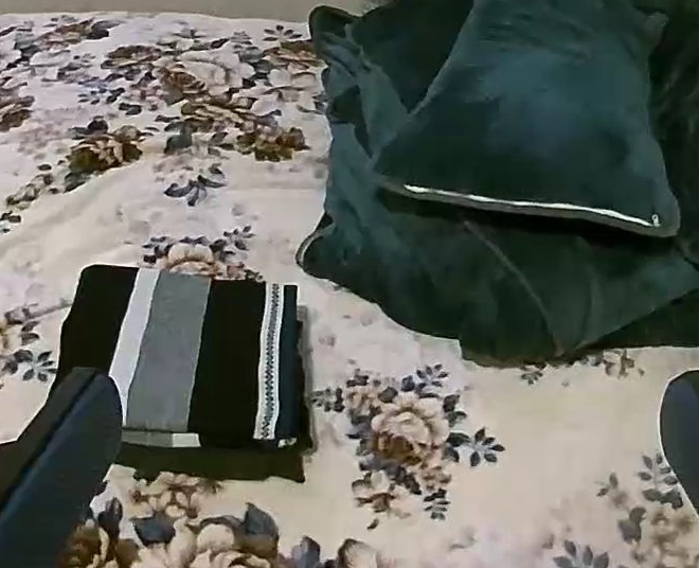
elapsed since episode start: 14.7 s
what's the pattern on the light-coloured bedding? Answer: floral print
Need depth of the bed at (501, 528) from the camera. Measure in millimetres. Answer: ~629 millimetres.
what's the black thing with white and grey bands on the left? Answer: It's a neatly folded piece of fabric, possibly a garment.
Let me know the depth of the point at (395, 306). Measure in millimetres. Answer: ~807 millimetres.
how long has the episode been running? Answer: 14.7 s
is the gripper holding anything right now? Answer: no, nothing between the fingers
